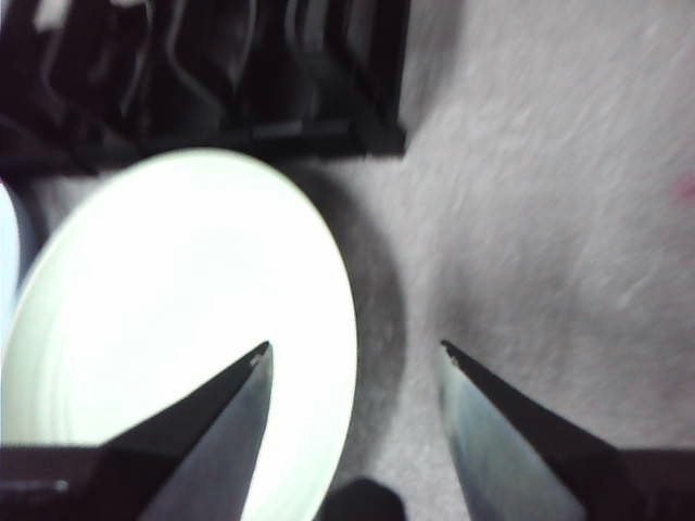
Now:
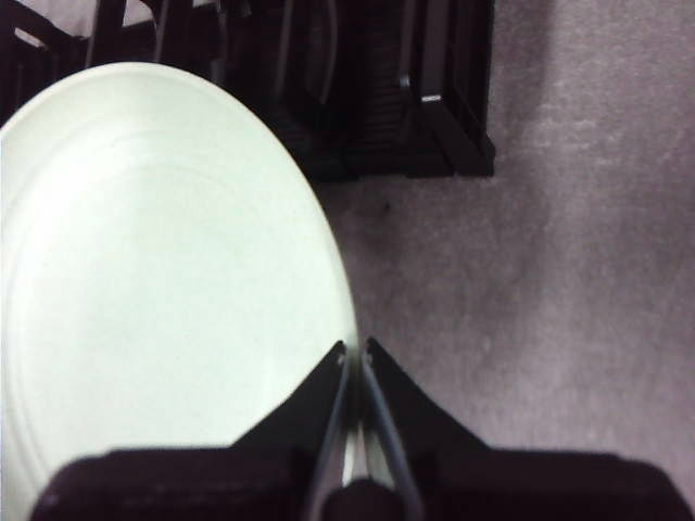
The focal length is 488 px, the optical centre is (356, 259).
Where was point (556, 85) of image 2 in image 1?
[468, 66]
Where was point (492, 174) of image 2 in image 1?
[403, 156]
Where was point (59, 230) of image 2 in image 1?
out of view
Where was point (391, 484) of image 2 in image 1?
on the gripper
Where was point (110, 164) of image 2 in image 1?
out of view
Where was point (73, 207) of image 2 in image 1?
out of view
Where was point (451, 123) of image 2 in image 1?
[343, 80]
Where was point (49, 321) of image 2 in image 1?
out of view
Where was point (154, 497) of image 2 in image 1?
on the gripper
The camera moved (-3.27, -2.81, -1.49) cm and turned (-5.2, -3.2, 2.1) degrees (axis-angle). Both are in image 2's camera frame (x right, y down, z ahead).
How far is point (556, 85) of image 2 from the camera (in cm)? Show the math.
In image 1: (468, 66)
Lens distortion: small
Without the rotation = (468, 66) rotated by (5.2, 3.2, -2.1) degrees = (494, 5)
Parallax in y = 5 - 85 = -80 px
Pixels from centre = 5 - 259 = -254 px
Depth = (focal length * move down - pixels from centre * move ahead) / parallax = (488 * (-2.81) - (-254) * (-1.49)) / (-80) = (-1371.28 - 378.46) / (-80) = -1749.74 / (-80) = 21.9 cm
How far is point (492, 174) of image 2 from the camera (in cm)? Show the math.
In image 1: (403, 156)
Lens distortion: small
Without the rotation = (403, 156) rotated by (5.2, 3.2, -2.1) degrees = (427, 106)
Parallax in y = 106 - 174 = -68 px
Pixels from centre = 106 - 259 = -153 px
Depth = (focal length * move down - pixels from centre * move ahead) / parallax = (488 * (-2.81) - (-153) * (-1.49)) / (-68) = (-1371.28 - 227.97) / (-68) = -1599.25 / (-68) = 23.5 cm
